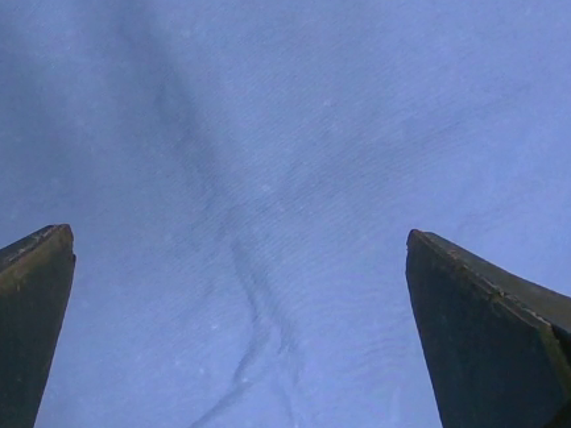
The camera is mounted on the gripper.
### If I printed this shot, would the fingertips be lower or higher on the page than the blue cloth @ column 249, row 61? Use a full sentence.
The fingertips are lower in the shot.

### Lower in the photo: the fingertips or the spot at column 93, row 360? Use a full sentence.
The spot at column 93, row 360 is lower in the photo.

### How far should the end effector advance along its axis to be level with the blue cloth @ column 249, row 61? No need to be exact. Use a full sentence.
The gripper's remaining advance to be level with the blue cloth @ column 249, row 61 is 10cm.

